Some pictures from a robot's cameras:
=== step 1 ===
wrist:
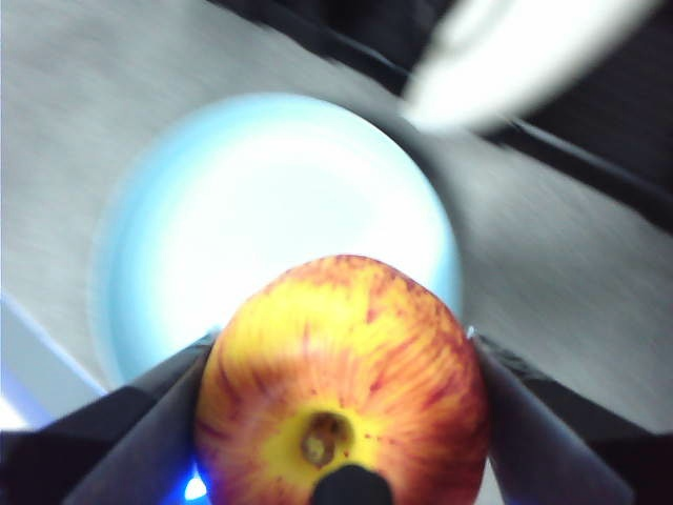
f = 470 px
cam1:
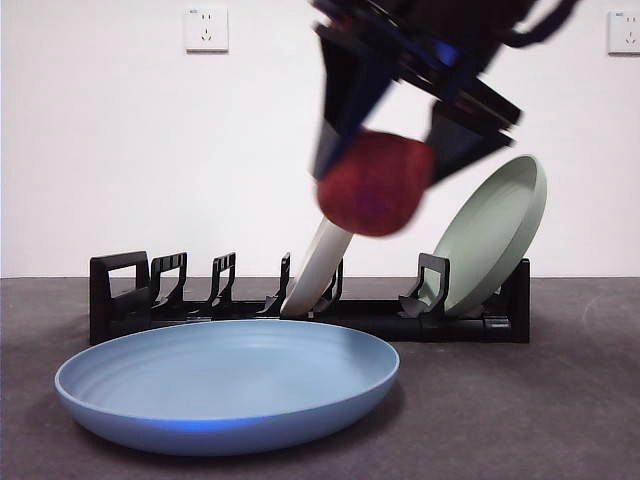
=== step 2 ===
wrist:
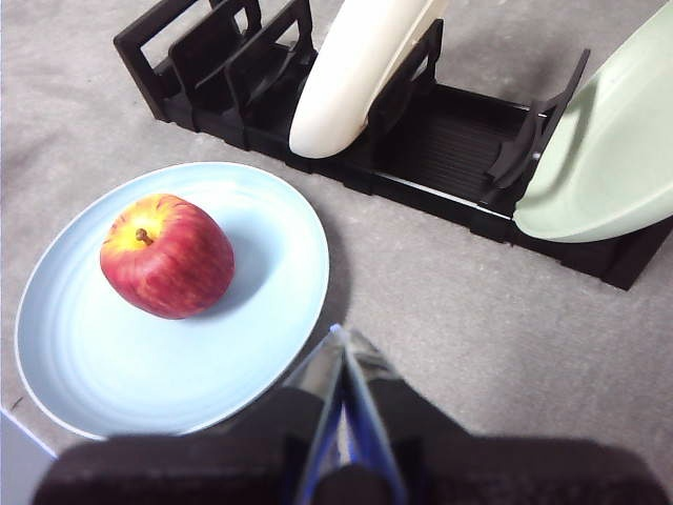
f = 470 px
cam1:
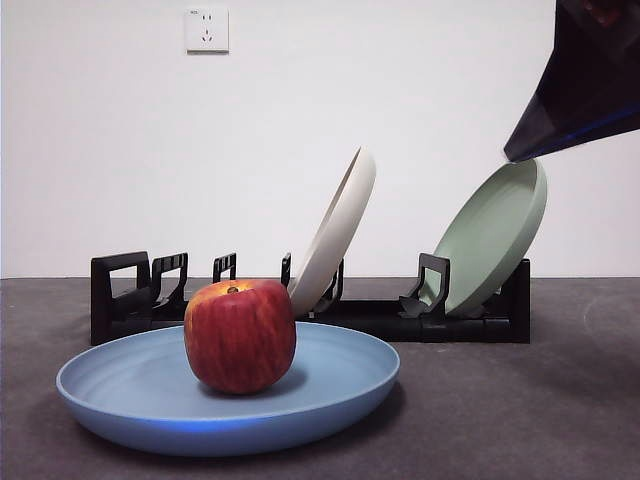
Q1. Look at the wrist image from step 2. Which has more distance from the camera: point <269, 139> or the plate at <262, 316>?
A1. point <269, 139>

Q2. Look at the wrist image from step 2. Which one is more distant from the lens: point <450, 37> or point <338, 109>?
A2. point <450, 37>

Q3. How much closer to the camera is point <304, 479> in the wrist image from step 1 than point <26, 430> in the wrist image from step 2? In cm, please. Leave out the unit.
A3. 18.9

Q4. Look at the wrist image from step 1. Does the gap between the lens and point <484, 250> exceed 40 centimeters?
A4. No.

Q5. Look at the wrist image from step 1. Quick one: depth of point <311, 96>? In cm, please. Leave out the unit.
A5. 28.2

